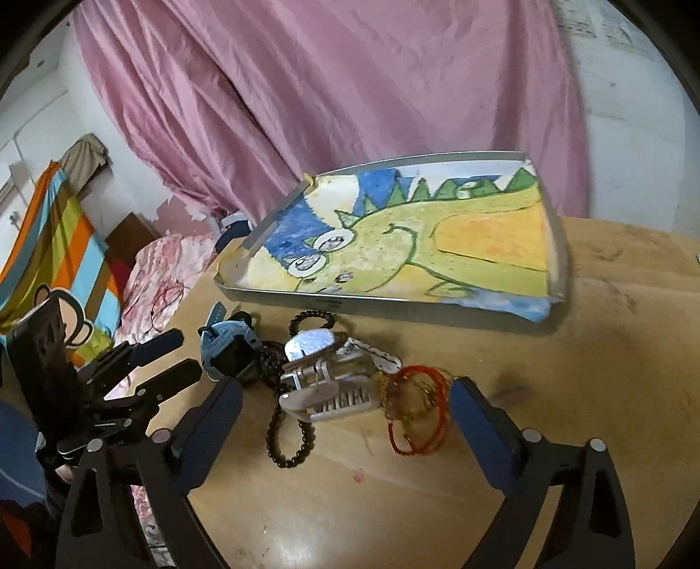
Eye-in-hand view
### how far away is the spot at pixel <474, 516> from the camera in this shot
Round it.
0.10 metres

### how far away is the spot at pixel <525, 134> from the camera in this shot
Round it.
0.48 metres

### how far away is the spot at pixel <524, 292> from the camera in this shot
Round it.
0.16 metres

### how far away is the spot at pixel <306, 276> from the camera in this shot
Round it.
0.29 metres

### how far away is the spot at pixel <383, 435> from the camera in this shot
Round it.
0.15 metres

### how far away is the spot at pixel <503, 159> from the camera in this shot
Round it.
0.26 metres

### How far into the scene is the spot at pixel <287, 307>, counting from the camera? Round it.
0.27 metres

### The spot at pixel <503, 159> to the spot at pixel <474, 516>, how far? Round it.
0.36 metres

